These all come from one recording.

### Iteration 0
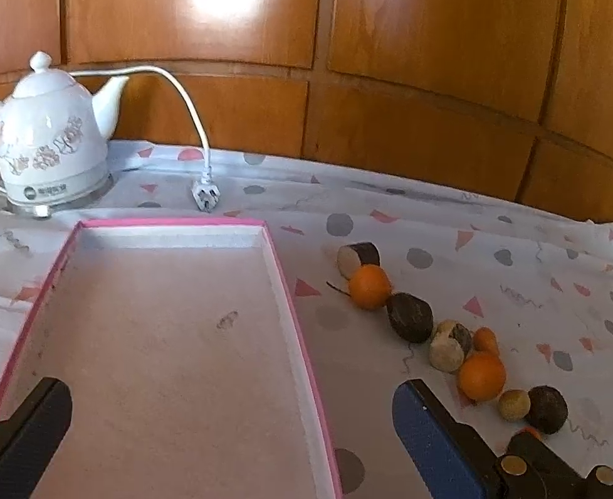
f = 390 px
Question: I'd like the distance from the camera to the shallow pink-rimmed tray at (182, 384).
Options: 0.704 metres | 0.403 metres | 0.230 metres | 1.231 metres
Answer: 0.230 metres


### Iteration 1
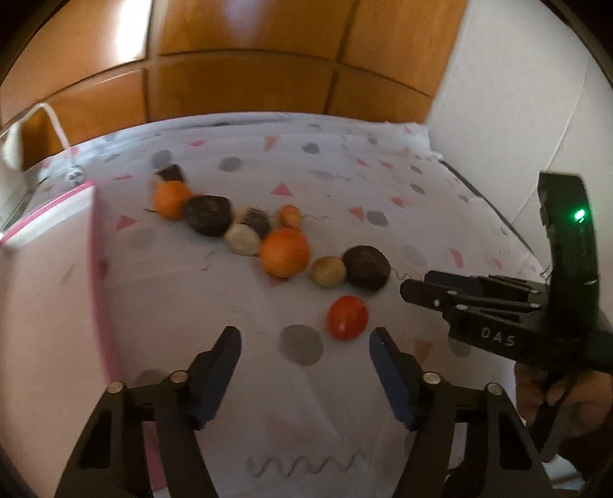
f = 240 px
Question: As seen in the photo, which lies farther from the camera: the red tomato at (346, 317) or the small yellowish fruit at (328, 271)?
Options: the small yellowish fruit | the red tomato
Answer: the small yellowish fruit


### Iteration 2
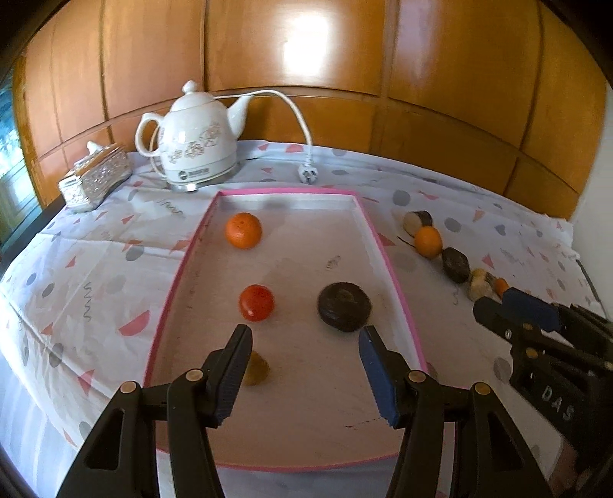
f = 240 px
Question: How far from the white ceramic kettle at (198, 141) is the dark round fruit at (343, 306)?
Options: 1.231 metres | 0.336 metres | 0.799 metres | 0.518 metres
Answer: 0.336 metres

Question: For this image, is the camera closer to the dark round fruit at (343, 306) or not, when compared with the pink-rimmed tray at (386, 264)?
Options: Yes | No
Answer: Yes

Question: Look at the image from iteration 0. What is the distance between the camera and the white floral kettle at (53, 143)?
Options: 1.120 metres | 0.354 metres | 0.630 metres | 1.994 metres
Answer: 0.354 metres

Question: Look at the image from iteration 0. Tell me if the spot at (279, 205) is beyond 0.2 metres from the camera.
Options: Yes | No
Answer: Yes


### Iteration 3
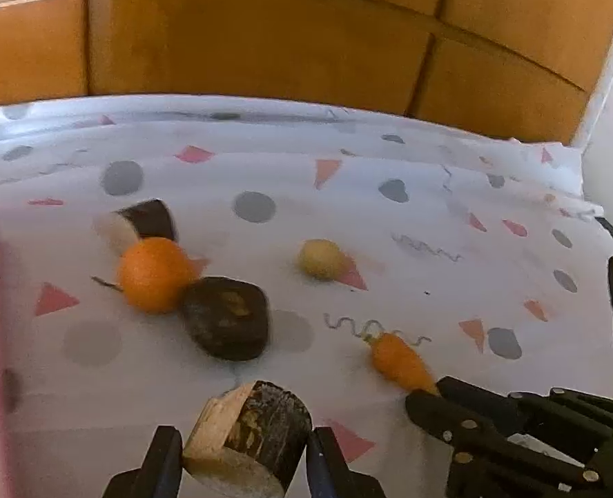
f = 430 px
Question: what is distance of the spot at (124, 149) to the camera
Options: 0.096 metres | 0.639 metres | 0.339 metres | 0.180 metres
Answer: 0.339 metres


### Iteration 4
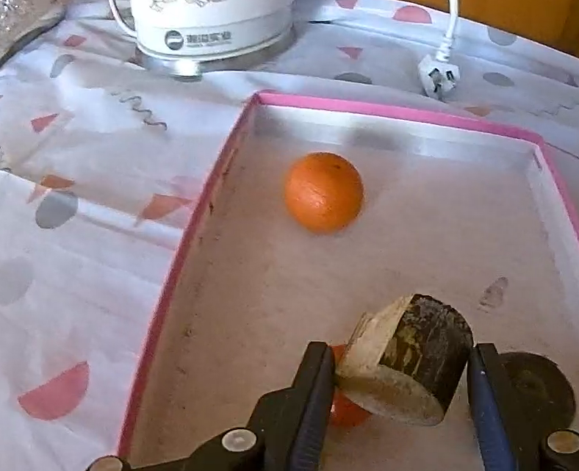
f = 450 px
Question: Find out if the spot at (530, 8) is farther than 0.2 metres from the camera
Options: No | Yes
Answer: Yes

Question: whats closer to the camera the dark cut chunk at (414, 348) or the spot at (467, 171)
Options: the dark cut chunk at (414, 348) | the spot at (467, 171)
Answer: the dark cut chunk at (414, 348)

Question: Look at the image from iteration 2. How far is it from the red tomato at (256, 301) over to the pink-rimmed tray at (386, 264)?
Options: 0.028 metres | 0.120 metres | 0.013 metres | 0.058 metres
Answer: 0.120 metres

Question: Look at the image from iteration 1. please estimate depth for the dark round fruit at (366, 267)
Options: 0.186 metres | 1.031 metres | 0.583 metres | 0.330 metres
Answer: 0.186 metres


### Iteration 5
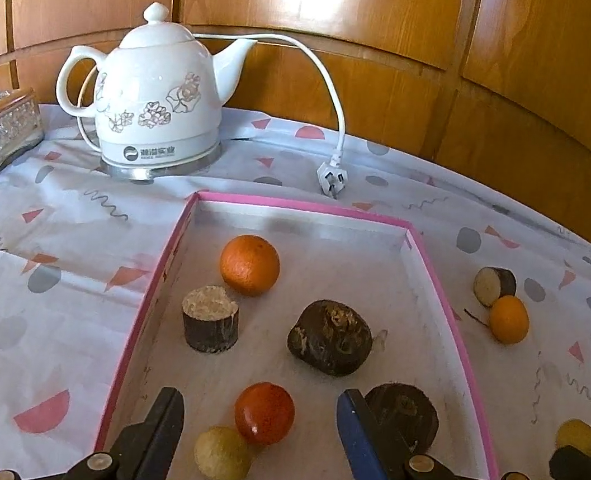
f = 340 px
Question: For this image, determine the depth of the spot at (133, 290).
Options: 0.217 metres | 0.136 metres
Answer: 0.217 metres

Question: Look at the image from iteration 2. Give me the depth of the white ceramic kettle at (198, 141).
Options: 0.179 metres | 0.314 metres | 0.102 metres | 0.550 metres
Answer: 0.314 metres

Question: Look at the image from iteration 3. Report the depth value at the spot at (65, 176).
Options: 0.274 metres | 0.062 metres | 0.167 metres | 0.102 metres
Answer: 0.274 metres

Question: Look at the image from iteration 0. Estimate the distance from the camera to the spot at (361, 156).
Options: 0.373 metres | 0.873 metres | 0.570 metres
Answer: 0.570 metres

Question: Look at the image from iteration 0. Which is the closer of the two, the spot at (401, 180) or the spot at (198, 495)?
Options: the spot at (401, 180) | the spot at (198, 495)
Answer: the spot at (198, 495)

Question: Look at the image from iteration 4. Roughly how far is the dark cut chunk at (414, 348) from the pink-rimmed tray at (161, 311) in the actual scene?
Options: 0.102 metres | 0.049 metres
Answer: 0.102 metres

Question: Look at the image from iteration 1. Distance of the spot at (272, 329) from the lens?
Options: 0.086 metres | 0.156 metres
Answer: 0.156 metres

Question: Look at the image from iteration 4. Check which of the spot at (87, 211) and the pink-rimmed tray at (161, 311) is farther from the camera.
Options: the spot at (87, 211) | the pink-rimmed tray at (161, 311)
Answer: the spot at (87, 211)

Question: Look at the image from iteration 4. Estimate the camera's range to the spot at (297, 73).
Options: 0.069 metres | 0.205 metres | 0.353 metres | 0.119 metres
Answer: 0.353 metres

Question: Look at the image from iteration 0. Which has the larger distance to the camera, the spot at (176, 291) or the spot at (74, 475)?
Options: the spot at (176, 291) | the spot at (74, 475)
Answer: the spot at (176, 291)

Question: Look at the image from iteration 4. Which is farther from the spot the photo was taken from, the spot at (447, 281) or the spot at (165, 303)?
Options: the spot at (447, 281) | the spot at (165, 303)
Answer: the spot at (447, 281)

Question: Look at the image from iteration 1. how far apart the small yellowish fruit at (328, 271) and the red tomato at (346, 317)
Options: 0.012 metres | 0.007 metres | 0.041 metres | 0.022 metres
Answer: 0.041 metres

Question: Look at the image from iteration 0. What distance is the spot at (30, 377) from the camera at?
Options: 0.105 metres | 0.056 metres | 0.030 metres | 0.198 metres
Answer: 0.198 metres

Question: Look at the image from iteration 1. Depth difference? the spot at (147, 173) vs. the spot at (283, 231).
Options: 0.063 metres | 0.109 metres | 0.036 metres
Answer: 0.063 metres

